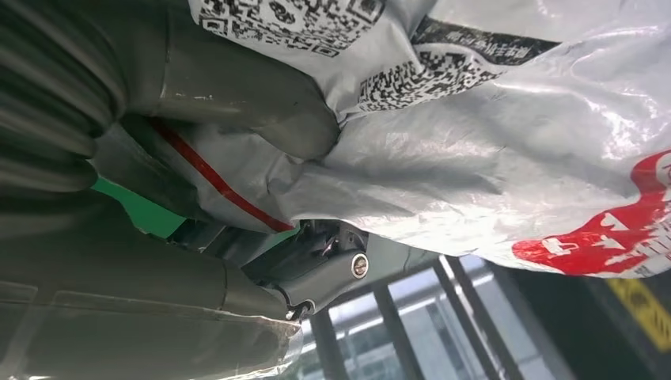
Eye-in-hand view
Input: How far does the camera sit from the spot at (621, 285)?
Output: roughly 10.4 inches
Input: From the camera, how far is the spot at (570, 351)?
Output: roughly 9.8 inches
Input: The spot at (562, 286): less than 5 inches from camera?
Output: no
